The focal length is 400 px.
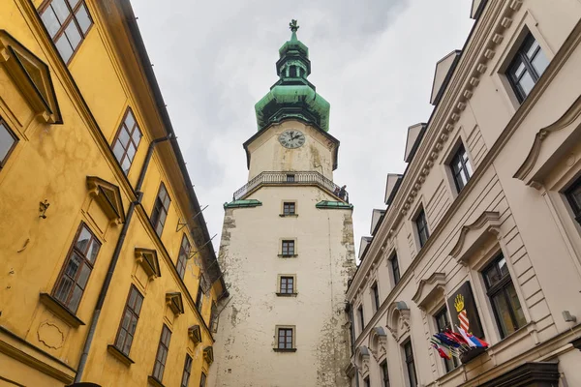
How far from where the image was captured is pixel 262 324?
21.1 metres

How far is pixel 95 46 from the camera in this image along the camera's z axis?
8188 millimetres

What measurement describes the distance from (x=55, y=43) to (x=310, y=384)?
1806 centimetres

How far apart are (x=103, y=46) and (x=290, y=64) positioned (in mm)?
34825

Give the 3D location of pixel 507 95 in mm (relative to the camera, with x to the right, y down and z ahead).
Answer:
(4068, -1839, 7418)

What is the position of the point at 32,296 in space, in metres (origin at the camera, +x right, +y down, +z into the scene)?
(-4.05, 1.62, 6.22)

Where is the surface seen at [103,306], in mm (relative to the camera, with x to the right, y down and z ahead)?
(-3974, 2392, 8406)

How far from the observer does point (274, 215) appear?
25344 millimetres

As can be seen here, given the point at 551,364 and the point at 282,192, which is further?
the point at 282,192

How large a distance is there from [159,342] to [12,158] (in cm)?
772

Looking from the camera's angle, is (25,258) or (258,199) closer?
(25,258)

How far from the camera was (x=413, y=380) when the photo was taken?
1098 centimetres

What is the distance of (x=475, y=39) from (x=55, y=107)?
8158 mm

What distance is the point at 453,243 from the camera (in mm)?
9016

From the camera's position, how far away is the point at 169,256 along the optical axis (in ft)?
41.5

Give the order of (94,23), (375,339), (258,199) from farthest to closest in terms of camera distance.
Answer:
1. (258,199)
2. (375,339)
3. (94,23)

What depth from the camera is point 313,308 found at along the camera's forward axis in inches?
851

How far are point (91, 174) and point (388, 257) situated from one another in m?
9.87

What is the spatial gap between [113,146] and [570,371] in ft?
30.3

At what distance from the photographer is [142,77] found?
10.1 metres

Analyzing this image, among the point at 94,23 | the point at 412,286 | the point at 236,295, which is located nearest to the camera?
the point at 94,23

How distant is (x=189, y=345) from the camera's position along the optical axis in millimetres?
15125

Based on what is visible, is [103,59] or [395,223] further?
[395,223]
